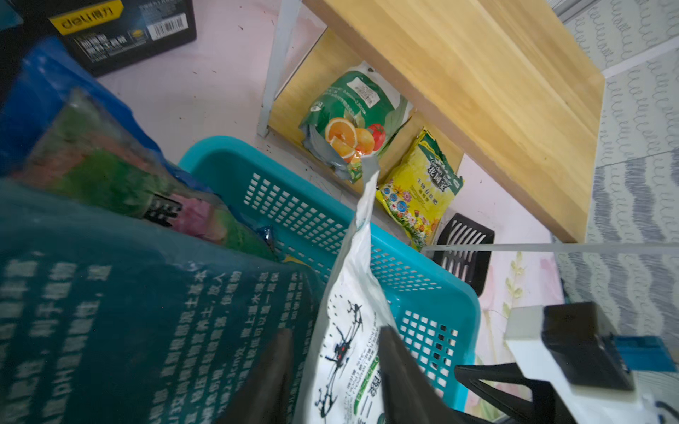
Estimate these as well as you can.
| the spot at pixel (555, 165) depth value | 20.5 centimeters |
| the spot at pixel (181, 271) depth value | 9.2 centimeters |
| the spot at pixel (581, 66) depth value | 24.7 centimeters |
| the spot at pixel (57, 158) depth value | 7.5 centimeters |
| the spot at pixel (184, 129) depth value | 29.0 centimeters |
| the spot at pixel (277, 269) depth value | 12.9 centimeters |
